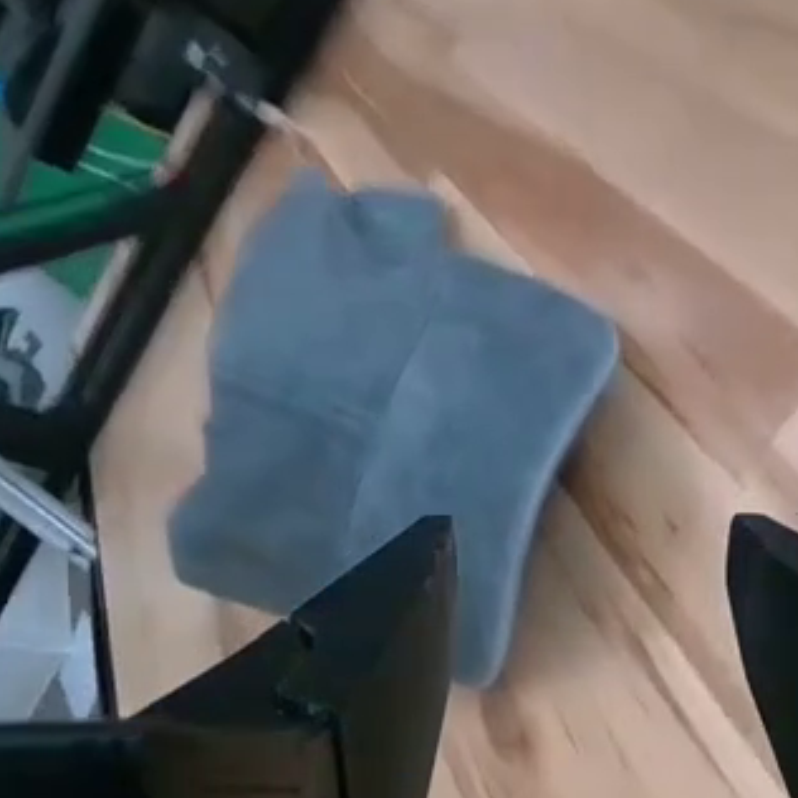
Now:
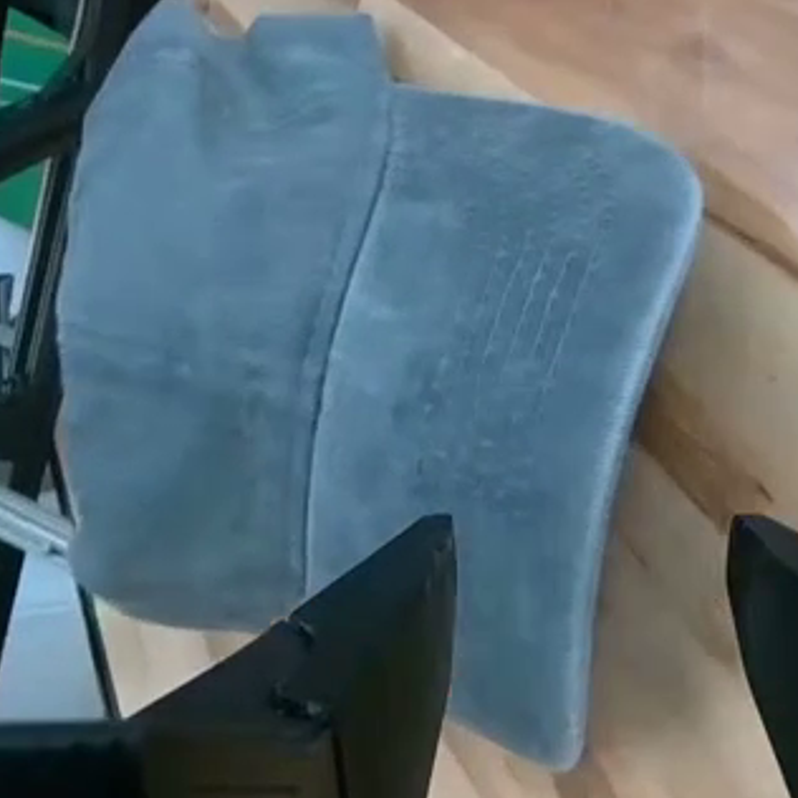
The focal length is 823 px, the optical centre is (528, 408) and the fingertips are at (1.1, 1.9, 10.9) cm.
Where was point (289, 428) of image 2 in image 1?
[355, 446]
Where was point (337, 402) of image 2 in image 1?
[387, 436]
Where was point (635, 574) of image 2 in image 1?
[549, 565]
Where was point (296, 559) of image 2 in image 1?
[341, 537]
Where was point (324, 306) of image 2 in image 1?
[387, 378]
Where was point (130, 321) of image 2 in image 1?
[264, 367]
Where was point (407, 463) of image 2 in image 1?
[426, 477]
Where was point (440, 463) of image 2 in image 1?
[446, 478]
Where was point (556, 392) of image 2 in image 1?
[520, 445]
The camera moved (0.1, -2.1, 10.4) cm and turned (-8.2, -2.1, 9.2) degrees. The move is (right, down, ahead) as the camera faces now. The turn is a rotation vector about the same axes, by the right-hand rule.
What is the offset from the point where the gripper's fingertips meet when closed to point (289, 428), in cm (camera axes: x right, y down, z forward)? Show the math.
In image 1: (355, 446)
Lens distortion: small
Corrected for the turn = (355, 446) rotated by (8.2, 2.1, -9.2) degrees = (385, 353)
Parallax in x = 385 - 289 = 96 px
Pixels from centre = 385 - 528 = -143 px
Depth = (focal length · move right - pixels from centre · move ahead) / parallax = (823 · 0.1 - (-143) · 10.4) / 96 = (82.3 - (-1487.2)) / 96 = 1569.5 / 96 = 16.3 cm
Right of the camera = (x - centre x) · depth / focal length = (289 - 528) · 16.3 / 823 = -4.7 cm
Down from the camera = (y - centre y) · depth / focal length = (428 - 408) · 16.3 / 823 = 0.4 cm
Offset = (right, down, depth) - fingertips = (-4.7, 0.4, 16.3) - (1.1, 1.9, 10.9) = (-5.8, -1.5, 5.4) cm
Would closing now pinch that exact spot? no
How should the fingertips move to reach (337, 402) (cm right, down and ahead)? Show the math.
In image 1: (387, 436)
Lens distortion: small
Corrected for the turn = (387, 436) rotated by (8.2, 2.1, -9.2) degrees = (414, 338)
Parallax in x = 414 - 337 = 77 px
Pixels from centre = 414 - 528 = -114 px
Depth = (focal length · move right - pixels from centre · move ahead) / parallax = (823 · 0.1 - (-114) · 10.4) / 77 = (82.3 - (-1185.6)) / 77 = 1267.9 / 77 = 16.5 cm
Right of the camera = (x - centre x) · depth / focal length = (337 - 528) · 16.5 / 823 = -3.8 cm
Down from the camera = (y - centre y) · depth / focal length = (402 - 408) · 16.5 / 823 = -0.1 cm
Offset = (right, down, depth) - fingertips = (-3.8, -0.1, 16.5) - (1.1, 1.9, 10.9) = (-4.9, -2.0, 5.6) cm
Would closing now pinch that exact spot? no
